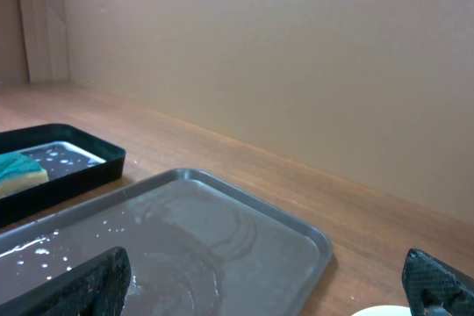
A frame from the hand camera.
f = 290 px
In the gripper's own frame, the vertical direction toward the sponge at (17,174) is down.
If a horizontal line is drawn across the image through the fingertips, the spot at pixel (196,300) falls below it.
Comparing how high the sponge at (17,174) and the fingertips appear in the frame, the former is higher.
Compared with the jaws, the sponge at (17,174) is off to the left.
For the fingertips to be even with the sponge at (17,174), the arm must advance 0.262 metres.
